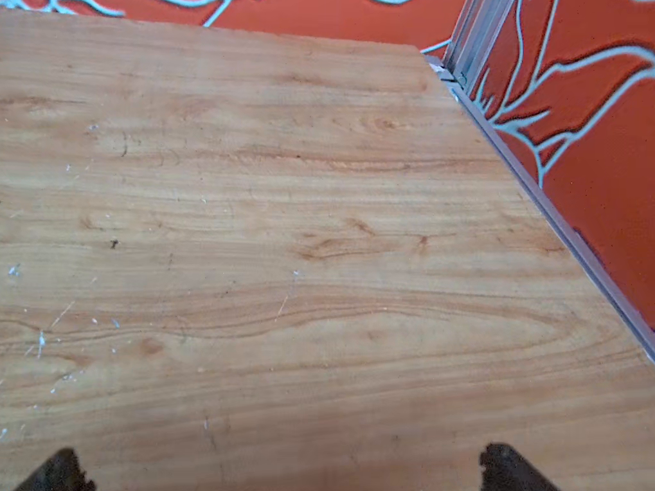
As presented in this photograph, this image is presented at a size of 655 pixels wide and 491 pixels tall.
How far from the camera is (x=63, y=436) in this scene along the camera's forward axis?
161 mm

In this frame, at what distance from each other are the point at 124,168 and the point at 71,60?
142 millimetres

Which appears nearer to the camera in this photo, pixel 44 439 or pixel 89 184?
pixel 44 439

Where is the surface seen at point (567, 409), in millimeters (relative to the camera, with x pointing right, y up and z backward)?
(112, -72, -224)

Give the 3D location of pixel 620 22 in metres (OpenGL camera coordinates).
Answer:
(0.230, 0.167, -0.361)

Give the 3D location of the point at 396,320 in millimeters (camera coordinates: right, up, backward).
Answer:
(34, -36, -234)

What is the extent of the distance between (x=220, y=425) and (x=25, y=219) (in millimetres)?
150

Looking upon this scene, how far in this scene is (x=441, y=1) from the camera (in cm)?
48.1

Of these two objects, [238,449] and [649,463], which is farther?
[649,463]

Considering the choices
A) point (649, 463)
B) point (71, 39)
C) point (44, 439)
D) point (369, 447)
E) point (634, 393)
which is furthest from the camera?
point (71, 39)

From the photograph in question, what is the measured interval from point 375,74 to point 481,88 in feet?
0.542

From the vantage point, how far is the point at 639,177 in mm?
351

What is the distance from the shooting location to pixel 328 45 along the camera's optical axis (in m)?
0.441

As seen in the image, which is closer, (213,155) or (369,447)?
(369,447)

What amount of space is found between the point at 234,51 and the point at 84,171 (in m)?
0.200

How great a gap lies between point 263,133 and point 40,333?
7.62 inches

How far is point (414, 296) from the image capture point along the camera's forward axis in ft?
0.814

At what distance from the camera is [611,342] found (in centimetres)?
25.9

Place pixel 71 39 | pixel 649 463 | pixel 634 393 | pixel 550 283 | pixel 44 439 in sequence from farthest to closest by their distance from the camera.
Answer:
pixel 71 39, pixel 550 283, pixel 634 393, pixel 649 463, pixel 44 439

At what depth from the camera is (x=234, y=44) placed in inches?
15.81

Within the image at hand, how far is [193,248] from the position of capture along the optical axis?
0.764ft

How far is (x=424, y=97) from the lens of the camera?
40.9 cm

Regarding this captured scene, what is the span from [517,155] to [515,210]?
17.4cm
